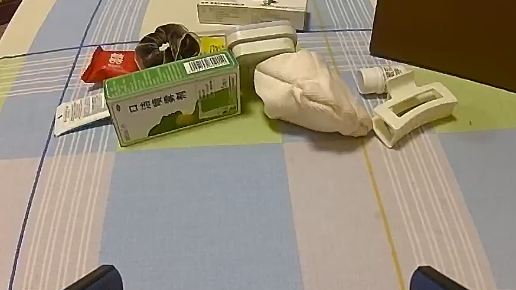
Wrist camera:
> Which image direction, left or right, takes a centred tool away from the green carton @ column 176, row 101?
right
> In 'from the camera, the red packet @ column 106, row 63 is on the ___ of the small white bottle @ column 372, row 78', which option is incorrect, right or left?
right
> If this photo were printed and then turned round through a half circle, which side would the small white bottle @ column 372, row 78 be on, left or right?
left
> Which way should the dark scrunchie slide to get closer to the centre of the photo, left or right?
right
